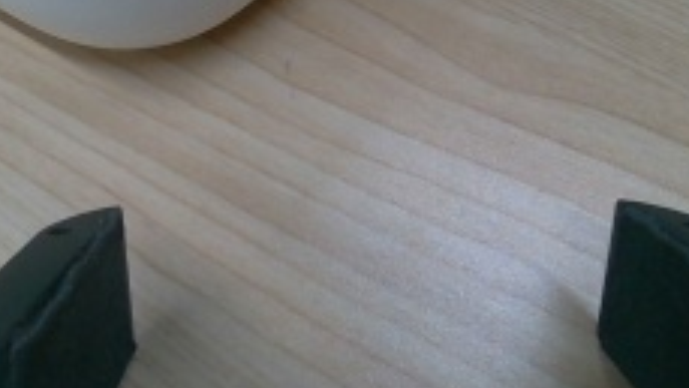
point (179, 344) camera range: 10.6 centimeters
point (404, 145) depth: 12.7 centimeters
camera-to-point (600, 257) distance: 11.7 centimeters
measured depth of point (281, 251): 11.5 centimeters
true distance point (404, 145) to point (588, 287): 4.1 centimeters
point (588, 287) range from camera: 11.4 centimeters
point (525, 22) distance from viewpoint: 14.3 centimeters
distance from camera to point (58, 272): 7.0 centimeters
